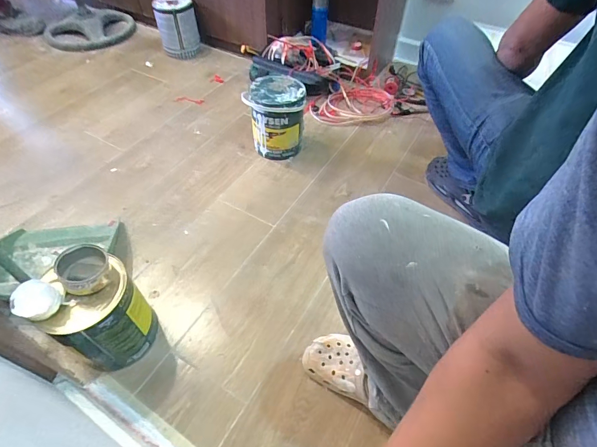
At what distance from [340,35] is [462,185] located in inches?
37.67

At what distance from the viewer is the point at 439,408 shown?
319 millimetres

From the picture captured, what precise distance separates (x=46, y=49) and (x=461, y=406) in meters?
1.957

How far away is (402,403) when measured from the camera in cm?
59.6

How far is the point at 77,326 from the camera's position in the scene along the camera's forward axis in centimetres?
58.8

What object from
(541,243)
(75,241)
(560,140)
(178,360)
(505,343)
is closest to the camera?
(541,243)

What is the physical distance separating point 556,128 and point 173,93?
1.280 m

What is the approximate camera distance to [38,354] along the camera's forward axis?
2.475 feet

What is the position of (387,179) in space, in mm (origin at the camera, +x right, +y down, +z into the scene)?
(287, -143, 1134)

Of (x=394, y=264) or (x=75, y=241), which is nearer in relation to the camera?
(x=394, y=264)

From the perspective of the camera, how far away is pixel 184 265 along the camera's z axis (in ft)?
2.952

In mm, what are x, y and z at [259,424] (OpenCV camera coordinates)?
(-75, 387, 677)

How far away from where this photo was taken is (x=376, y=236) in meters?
0.377

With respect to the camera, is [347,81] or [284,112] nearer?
[284,112]

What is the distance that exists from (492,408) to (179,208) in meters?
0.901

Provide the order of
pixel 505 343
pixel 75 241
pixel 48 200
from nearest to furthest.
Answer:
pixel 505 343 → pixel 75 241 → pixel 48 200

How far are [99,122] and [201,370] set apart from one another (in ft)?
3.430

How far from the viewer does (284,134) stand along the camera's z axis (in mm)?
1096

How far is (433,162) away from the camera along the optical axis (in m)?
1.101

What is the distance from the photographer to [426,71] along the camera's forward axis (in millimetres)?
812

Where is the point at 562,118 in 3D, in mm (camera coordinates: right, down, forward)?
(405, -162, 538)

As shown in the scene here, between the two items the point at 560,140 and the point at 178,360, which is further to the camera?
the point at 178,360

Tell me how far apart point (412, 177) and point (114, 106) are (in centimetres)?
111.4
